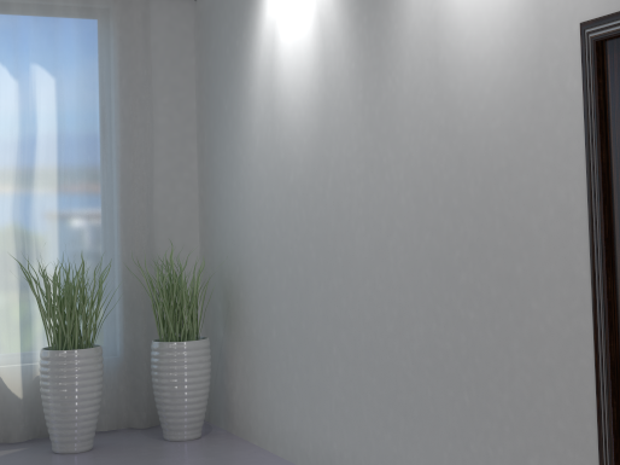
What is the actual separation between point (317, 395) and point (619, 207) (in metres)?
2.77

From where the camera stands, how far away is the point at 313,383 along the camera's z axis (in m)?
6.04

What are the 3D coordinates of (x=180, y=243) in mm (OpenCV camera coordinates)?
(-940, 75, 7870)

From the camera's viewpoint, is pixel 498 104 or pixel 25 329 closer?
pixel 498 104

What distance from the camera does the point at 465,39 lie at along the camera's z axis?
4431 mm

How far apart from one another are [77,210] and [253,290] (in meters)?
1.51

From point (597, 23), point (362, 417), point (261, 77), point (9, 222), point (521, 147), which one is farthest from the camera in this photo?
point (9, 222)

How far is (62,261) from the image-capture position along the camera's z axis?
7433 millimetres

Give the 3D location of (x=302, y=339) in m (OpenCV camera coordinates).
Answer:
(-0.04, 0.61, 6.17)

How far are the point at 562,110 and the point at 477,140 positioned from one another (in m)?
0.59

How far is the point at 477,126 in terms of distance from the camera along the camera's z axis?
14.3 feet

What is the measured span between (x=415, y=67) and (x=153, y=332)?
360 cm

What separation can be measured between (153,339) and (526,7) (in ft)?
13.4

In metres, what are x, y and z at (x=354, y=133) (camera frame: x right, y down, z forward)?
(0.23, -0.51, 5.45)

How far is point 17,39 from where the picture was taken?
24.0 ft

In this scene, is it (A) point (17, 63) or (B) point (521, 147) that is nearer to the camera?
(B) point (521, 147)

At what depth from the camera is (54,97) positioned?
7423 millimetres

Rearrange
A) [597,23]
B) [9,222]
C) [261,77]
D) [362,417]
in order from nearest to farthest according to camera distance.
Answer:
[597,23] < [362,417] < [261,77] < [9,222]

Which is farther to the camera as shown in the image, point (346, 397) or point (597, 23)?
point (346, 397)

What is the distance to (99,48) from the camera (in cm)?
753

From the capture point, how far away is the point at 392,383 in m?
5.15

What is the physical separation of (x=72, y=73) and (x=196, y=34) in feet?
3.13

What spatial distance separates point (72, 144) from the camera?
751cm
